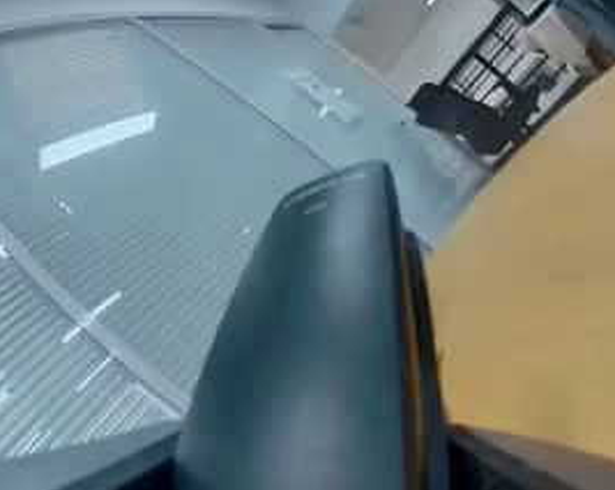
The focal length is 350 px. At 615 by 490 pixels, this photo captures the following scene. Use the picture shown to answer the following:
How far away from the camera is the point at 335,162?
1501mm

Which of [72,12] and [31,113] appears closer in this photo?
[31,113]

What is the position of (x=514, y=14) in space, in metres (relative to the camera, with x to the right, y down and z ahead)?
(1.444, -1.656, 1.971)

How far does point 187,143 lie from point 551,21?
2.18m

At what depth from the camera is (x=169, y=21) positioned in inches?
64.83

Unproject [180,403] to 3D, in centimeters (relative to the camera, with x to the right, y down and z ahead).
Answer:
(-25.0, 30.8, 62.8)

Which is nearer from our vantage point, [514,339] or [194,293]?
[514,339]

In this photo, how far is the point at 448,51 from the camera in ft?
19.33

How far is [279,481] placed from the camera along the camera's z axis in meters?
0.06

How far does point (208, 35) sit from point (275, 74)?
44.1 cm

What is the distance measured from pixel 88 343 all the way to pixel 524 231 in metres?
0.82

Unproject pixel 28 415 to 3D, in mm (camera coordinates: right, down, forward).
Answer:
(-497, 296, 491)

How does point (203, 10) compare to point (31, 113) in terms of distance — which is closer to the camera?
point (31, 113)

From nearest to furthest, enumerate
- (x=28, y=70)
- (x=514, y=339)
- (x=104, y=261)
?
(x=514, y=339) → (x=104, y=261) → (x=28, y=70)

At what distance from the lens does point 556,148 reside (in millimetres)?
582

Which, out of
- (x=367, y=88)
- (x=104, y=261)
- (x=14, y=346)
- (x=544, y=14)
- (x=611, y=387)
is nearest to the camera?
(x=611, y=387)

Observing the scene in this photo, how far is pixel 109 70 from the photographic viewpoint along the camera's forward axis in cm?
115.9

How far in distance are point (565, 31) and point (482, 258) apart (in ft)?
6.76

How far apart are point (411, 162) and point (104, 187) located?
1.64 m

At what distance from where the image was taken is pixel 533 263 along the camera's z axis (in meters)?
0.43

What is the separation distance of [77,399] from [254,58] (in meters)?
1.84

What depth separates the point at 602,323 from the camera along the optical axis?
0.26 meters

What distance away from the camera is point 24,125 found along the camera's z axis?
0.83m
